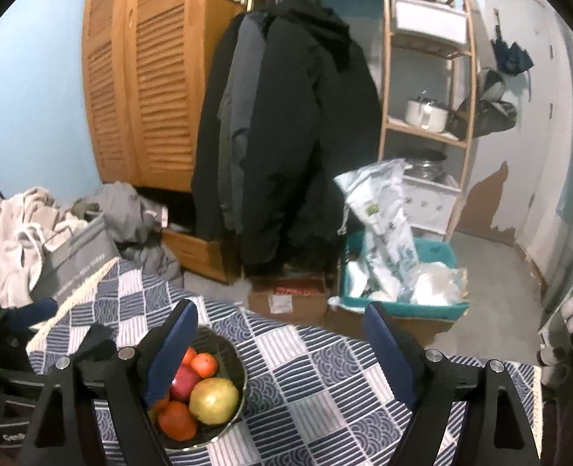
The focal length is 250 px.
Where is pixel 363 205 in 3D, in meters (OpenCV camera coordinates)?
(0.174, -0.062, 0.536)

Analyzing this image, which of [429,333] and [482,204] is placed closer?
[429,333]

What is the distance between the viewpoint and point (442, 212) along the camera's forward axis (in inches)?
26.63

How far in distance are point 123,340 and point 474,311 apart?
1.351 meters

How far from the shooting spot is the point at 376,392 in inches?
13.24

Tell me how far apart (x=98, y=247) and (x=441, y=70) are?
53.31 inches

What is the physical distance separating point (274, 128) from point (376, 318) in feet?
1.695

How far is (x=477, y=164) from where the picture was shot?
117.6 centimetres

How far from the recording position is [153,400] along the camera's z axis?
0.198 ft

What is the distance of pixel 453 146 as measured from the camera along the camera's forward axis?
2.594 ft

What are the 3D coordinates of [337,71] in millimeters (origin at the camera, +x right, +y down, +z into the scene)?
(136, -427, 542)

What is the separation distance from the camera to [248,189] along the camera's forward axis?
591 mm

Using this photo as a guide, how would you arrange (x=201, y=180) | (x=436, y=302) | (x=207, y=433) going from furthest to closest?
(x=201, y=180)
(x=436, y=302)
(x=207, y=433)

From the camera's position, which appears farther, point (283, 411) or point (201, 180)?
point (201, 180)

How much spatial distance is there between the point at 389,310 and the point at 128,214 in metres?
0.896

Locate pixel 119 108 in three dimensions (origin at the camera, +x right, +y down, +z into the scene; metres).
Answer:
(-0.646, -0.493, 0.712)

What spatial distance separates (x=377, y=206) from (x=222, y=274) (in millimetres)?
682

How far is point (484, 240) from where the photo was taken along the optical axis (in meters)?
1.351

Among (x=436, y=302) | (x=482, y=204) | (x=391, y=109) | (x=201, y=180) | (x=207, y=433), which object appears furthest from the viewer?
(x=482, y=204)

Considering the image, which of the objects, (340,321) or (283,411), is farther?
(340,321)

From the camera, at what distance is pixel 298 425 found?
28.8 cm

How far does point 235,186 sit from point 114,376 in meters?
0.598

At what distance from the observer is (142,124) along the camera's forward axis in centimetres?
73.1
